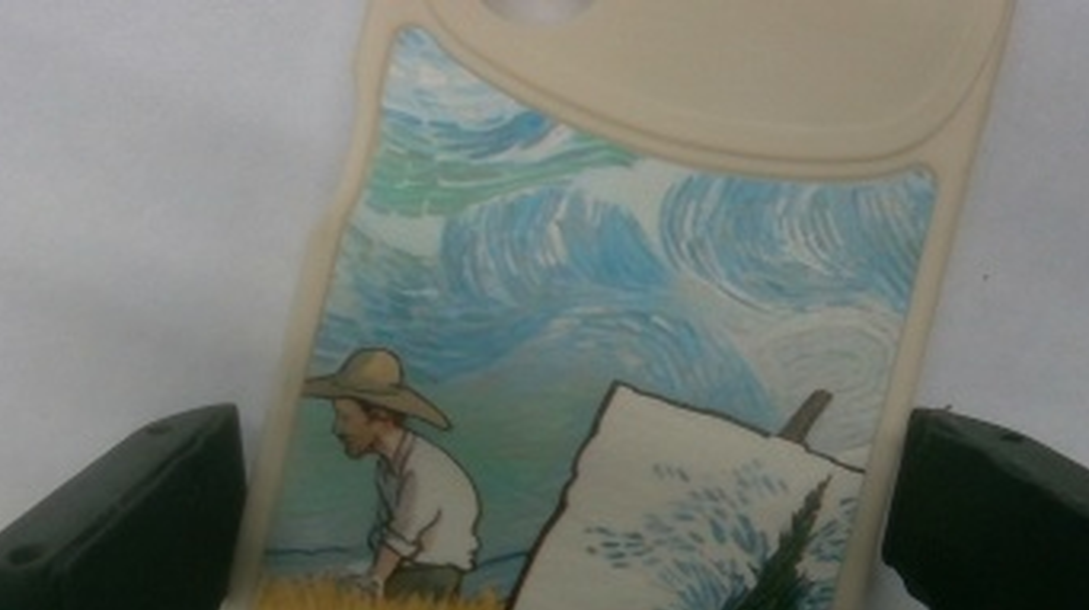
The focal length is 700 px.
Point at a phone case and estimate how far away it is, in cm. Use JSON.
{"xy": [608, 343], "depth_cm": 8.3}
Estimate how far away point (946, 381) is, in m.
0.090
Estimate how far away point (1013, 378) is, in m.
0.103
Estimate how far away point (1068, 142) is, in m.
0.103
